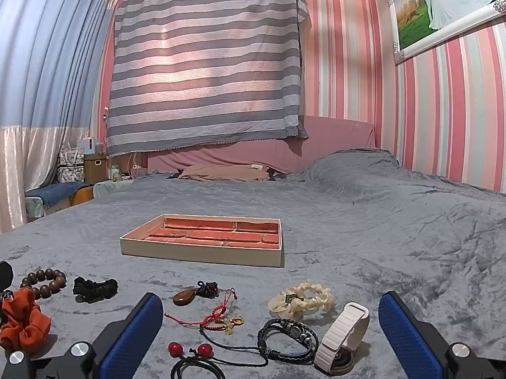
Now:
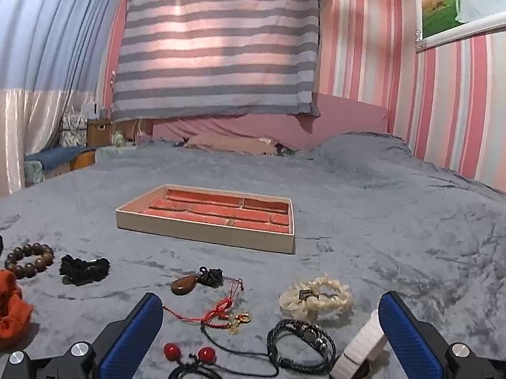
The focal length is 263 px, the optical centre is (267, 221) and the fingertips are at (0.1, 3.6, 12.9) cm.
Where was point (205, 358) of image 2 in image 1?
[204, 352]
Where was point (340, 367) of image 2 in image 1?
[321, 356]
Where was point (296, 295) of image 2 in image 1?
[283, 299]
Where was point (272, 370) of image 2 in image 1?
[262, 361]
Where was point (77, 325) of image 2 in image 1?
[92, 333]
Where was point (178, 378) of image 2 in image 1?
[181, 369]
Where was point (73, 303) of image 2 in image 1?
[87, 317]
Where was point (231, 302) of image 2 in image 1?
[225, 309]
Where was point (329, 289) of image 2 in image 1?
[312, 292]
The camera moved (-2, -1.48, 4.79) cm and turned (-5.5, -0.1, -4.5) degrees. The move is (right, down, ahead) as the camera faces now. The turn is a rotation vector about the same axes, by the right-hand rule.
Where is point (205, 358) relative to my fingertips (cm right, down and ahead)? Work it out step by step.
Match in image 1: (204, 352)
Lens distortion: noticeable, but triangulation still works here
Without the rotation = (204, 352) rotated by (5.5, 0.1, 4.5) degrees = (198, 317)
Disparity in y = 317 - 358 = -41 px
Pixels from centre = 317 - 221 = 96 px
Depth = (focal length × move down - pixels from centre × move ahead) / disparity = (263 × (-1.48) - 96 × 4.79) / (-41) = (-389.24 - 459.84) / (-41) = -849.08 / (-41) = 20.7 cm
Right of the camera ≈ -5.5 cm
Down from the camera ≈ 12.2 cm
From the fingertips = (right, down, depth) - fingertips = (-5.5, 12.2, 20.7) - (0.1, 3.6, 12.9) = (-5.6, 8.6, 7.8) cm
If I closed now, would that point be between the fingertips? no
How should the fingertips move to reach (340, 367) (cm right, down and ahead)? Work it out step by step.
Match in image 1: (321, 356)
Lens distortion: too large to triangulate
Depth by eye ≈ 20.1 cm
Right of the camera ≈ 6.5 cm
Down from the camera ≈ 13.0 cm
From the fingertips = (right, down, depth) - fingertips = (6.5, 13.0, 20.1) - (0.1, 3.6, 12.9) = (6.4, 9.4, 7.2) cm
If I closed now, would that point be between the fingertips? no
